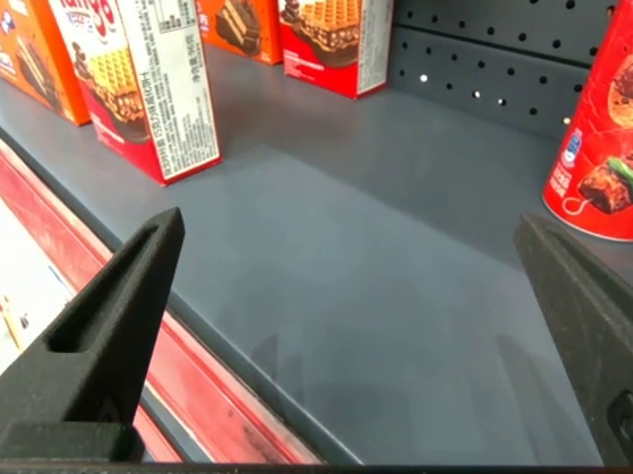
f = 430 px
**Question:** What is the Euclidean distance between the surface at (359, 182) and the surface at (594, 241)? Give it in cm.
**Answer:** It's about 15.3 centimetres.

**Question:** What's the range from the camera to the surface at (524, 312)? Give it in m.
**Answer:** 0.223 metres.

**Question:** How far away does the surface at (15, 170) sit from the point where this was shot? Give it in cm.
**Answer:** 32.5 centimetres.

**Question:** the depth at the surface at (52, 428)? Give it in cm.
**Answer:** 6.2 centimetres.

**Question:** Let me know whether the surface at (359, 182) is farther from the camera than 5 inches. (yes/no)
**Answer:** yes

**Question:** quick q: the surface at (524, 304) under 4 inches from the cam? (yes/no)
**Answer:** no

